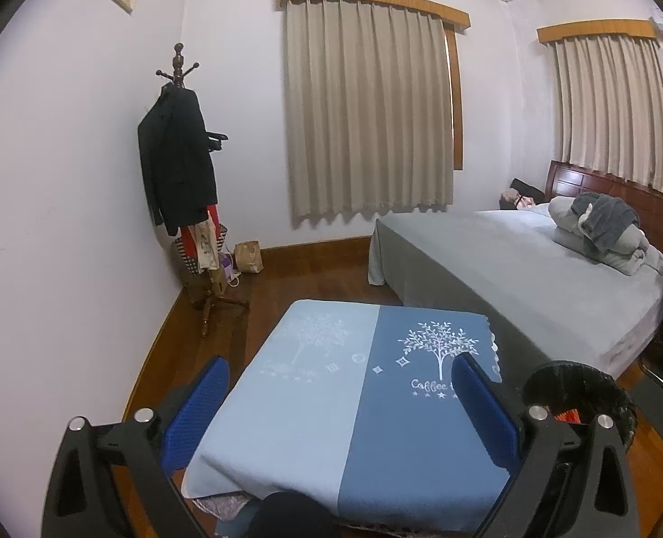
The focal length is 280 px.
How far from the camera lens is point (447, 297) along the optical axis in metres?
1.222

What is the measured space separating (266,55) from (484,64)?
2.287 metres

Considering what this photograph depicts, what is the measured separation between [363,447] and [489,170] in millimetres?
3107

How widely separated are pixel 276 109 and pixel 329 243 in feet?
4.276

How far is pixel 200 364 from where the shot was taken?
1.336m

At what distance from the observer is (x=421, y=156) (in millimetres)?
2315

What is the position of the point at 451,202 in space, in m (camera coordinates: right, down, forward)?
(1.184, -0.670, 2.514)

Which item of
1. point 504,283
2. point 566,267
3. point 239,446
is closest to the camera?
point 239,446

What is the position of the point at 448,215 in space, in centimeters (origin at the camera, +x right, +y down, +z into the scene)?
(90.3, -42.0, 198.1)

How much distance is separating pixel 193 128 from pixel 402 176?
5.970 ft

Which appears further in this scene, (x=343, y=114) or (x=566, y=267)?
(x=343, y=114)

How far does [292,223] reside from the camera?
7.987 ft

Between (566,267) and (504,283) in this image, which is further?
(566,267)

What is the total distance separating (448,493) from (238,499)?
0.431 metres

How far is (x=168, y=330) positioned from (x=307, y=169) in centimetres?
162.8

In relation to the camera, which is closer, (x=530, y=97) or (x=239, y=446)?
(x=239, y=446)

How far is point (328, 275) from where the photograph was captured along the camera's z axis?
2297 millimetres

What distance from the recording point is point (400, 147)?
2251mm

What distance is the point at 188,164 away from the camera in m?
1.151

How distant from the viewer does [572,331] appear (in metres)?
0.634

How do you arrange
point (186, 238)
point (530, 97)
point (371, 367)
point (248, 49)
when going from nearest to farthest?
point (371, 367) < point (186, 238) < point (248, 49) < point (530, 97)

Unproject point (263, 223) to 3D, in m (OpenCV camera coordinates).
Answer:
(-0.598, -0.404, 2.382)

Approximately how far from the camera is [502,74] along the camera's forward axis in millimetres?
2136
